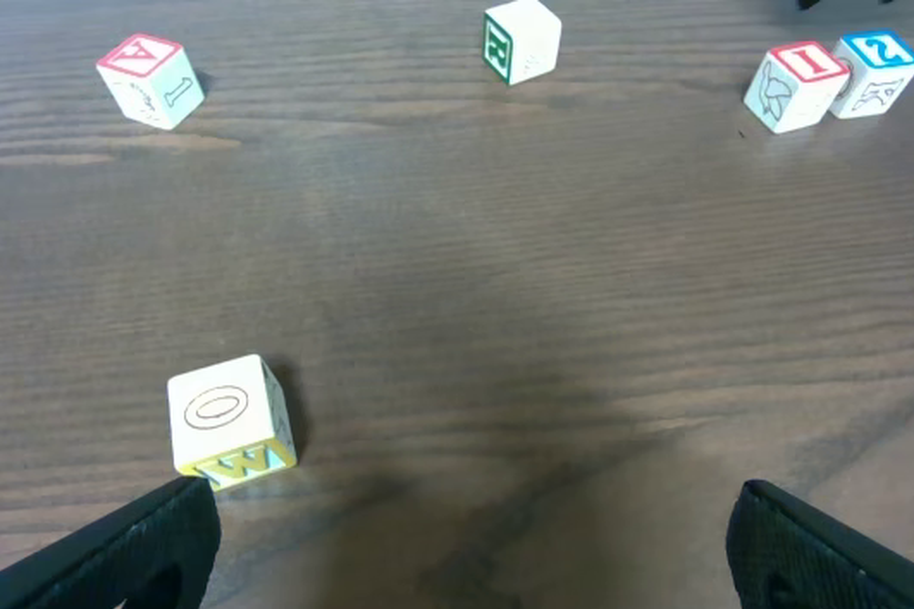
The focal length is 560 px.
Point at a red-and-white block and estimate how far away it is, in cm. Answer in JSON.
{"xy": [145, 69], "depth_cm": 26.1}
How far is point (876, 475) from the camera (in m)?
0.19
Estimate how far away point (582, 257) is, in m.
0.24
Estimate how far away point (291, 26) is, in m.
0.33
